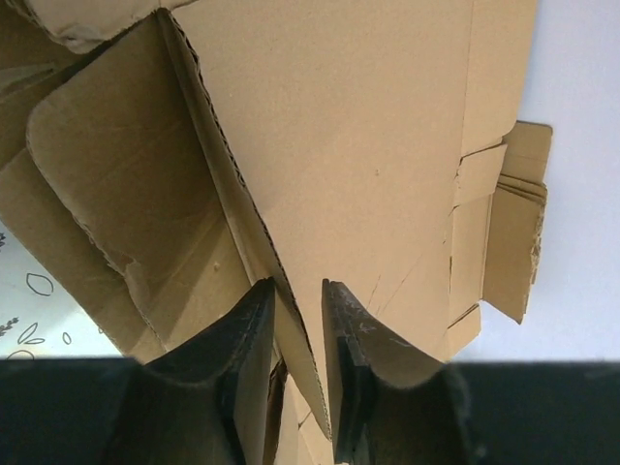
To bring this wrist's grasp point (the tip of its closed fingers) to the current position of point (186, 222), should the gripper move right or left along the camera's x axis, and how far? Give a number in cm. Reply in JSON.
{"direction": "left", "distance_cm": 4.0}

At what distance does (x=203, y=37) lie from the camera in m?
0.132

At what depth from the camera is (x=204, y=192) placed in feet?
0.481

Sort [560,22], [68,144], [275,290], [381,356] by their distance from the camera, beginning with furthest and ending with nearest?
[560,22], [275,290], [68,144], [381,356]

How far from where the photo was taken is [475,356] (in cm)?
67.5

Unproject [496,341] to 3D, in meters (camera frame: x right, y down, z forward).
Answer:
(0.278, 0.163, 0.618)

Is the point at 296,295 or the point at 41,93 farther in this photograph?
the point at 296,295

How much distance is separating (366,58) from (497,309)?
429mm

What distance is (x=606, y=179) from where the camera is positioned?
0.370 m

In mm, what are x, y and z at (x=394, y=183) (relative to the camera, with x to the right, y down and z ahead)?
(56, -33, 278)

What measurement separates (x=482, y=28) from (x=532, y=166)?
15.7 centimetres

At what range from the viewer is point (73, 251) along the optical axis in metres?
0.117

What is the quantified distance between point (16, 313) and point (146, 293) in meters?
0.040

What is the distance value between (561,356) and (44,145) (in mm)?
636

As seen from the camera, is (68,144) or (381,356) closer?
(381,356)

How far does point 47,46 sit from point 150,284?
0.071 meters

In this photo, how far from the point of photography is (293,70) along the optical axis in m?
0.170

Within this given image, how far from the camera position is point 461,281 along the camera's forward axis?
0.487m

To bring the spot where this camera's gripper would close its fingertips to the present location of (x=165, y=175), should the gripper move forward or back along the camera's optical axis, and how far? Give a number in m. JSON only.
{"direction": "back", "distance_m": 0.019}

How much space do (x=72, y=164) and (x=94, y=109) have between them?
0.015 m

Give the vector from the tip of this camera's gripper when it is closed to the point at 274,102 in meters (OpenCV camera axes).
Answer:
(-0.012, -0.072, 0.018)

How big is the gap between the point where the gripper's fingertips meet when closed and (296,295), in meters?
0.073

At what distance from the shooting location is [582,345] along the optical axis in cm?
51.6

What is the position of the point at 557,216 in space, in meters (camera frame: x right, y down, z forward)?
(0.253, -0.016, 0.424)

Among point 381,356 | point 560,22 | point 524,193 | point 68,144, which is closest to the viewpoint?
point 381,356

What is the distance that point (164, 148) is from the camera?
5.02 inches

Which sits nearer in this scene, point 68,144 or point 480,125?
point 68,144
